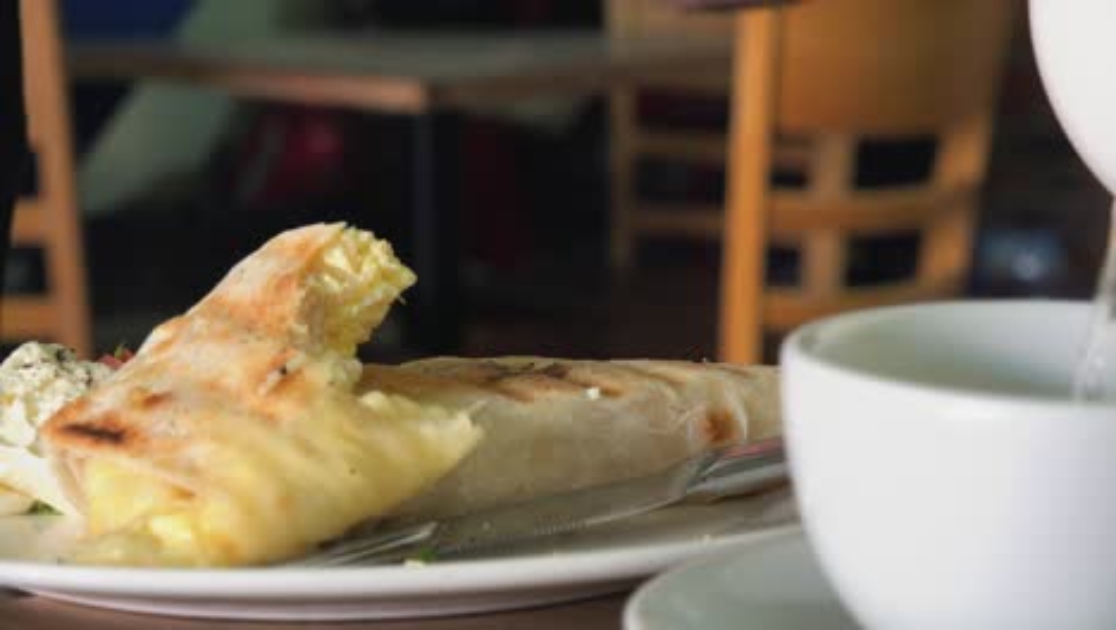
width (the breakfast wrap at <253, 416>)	7.3 centimetres
